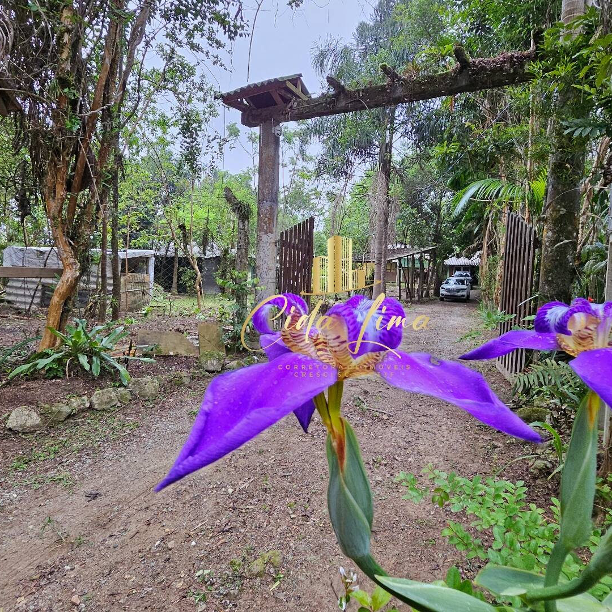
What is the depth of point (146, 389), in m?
3.992
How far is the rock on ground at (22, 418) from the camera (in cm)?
315.0
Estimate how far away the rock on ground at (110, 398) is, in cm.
369.9
